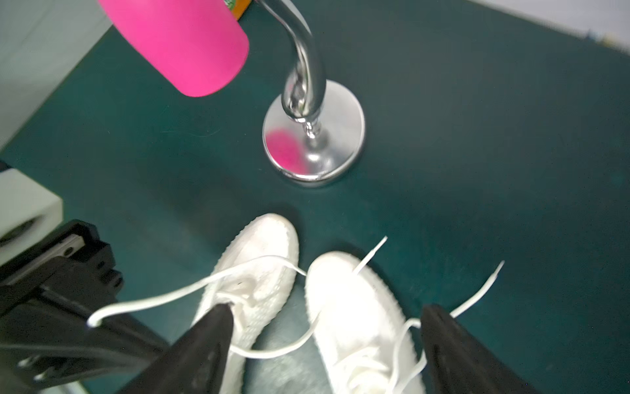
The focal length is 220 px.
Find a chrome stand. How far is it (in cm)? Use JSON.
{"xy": [311, 158], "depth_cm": 29.7}
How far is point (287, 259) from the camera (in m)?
0.250
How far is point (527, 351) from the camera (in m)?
0.236
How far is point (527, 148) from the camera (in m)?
0.292
